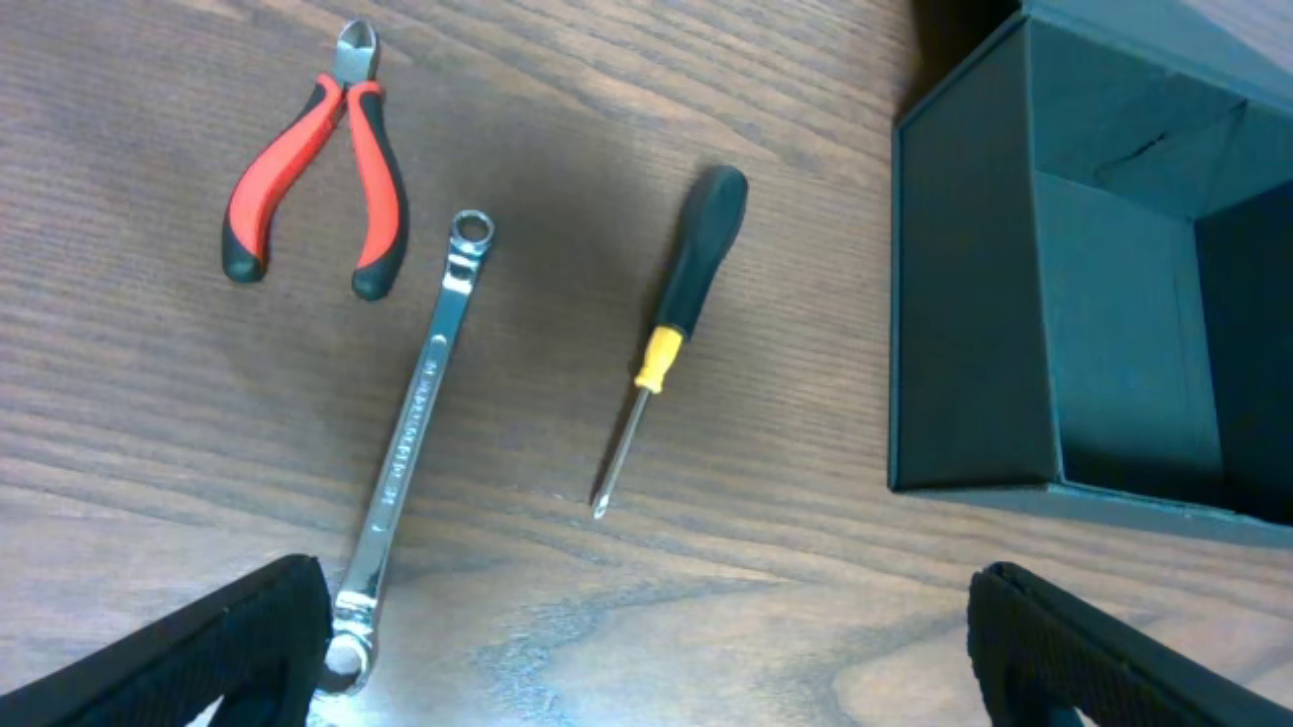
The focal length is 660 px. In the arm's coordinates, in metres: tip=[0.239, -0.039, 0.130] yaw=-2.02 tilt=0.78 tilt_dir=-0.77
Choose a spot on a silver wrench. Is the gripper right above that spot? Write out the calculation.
Silver wrench: pixel (356, 606)
Going straight down, the gripper lands at: (523, 566)
Gap right in the image ~ -0.052 m
Gap up in the image ~ -0.012 m
Image right, in the arm's axes = (cos(yaw), sin(yaw)) = (cos(-2.02), sin(-2.02)) = (-0.434, -0.901)
Image up, in the arm's axes = (-sin(yaw), cos(yaw)) = (0.901, -0.434)
Move = gap right * image right + gap up * image up = -0.052 * (-0.434, -0.901) + (-0.012) * (0.901, -0.434) = (0.012, 0.052) m
New position = tip + move = (0.239, -0.039) + (0.012, 0.052) = (0.251, 0.013) m
Length of the move = sqrt(0.012**2 + 0.052**2) = 0.053 m
Lined up (within 0.02 m)? 0.053 >= 0.02, so no
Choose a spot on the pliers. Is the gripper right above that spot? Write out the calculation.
Pliers: pixel (348, 87)
Going straight down, the gripper lands at: (523, 566)
Gap right in the image ~ -0.075 m
Gap up in the image ~ 0.168 m
Image right, in the arm's axes = (cos(yaw), sin(yaw)) = (cos(-2.02), sin(-2.02)) = (-0.434, -0.901)
Image up, in the arm's axes = (-sin(yaw), cos(yaw)) = (0.901, -0.434)
Move = gap right * image right + gap up * image up = -0.075 * (-0.434, -0.901) + 0.168 * (0.901, -0.434) = (0.184, -0.005) m
New position = tip + move = (0.239, -0.039) + (0.184, -0.005) = (0.423, -0.044) m
Length of the move = sqrt(0.184**2 + (-0.005)**2) = 0.184 m
Lined up (within 0.02 m)? 0.184 >= 0.02, so no
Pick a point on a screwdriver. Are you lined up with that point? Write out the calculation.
Screwdriver: pixel (720, 190)
Going straight down, the gripper lands at: (523, 566)
Gap right in the image ~ 0.067 m
Gap up in the image ~ 0.145 m
Image right, in the arm's axes = (cos(yaw), sin(yaw)) = (cos(-2.02), sin(-2.02)) = (-0.434, -0.901)
Image up, in the arm's axes = (-sin(yaw), cos(yaw)) = (0.901, -0.434)
Move = gap right * image right + gap up * image up = 0.067 * (-0.434, -0.901) + 0.145 * (0.901, -0.434) = (0.102, -0.123) m
New position = tip + move = (0.239, -0.039) + (0.102, -0.123) = (0.341, -0.162) m
Length of the move = sqrt(0.102**2 + (-0.123)**2) = 0.160 m
Lined up (within 0.02 m)? 0.160 >= 0.02, so no
